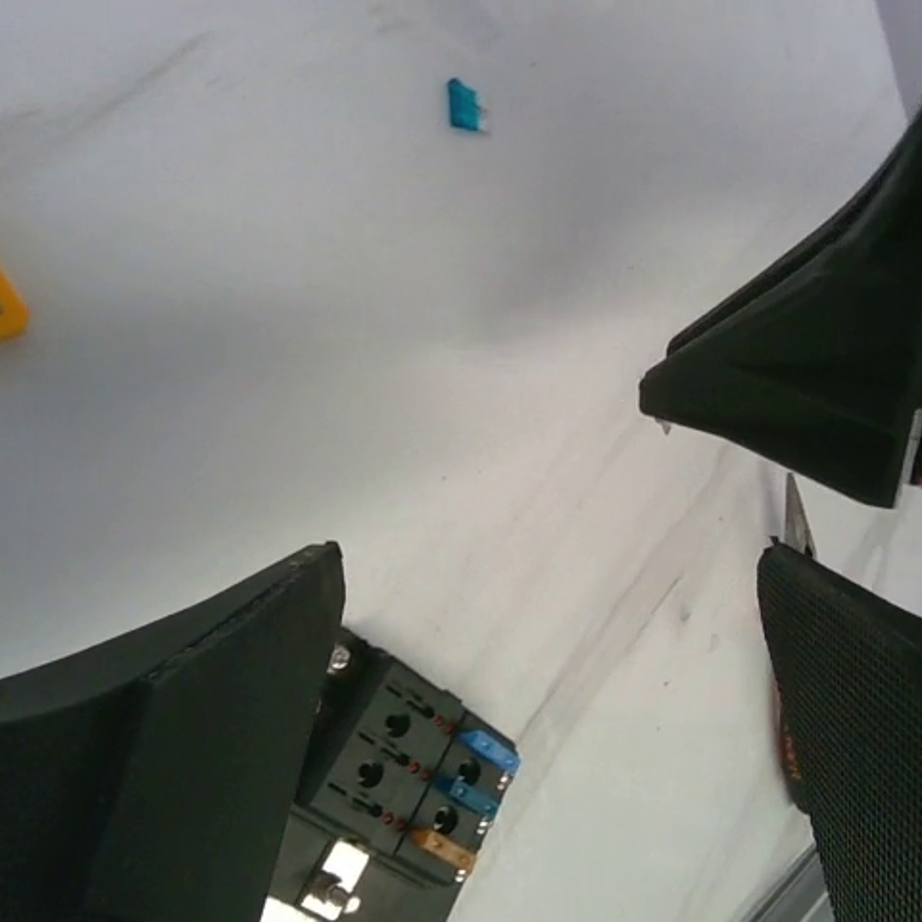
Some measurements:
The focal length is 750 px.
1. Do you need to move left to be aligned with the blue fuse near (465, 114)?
yes
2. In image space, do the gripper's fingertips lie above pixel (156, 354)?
no
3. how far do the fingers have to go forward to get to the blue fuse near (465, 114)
20.8 centimeters
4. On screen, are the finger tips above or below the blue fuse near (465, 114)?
below
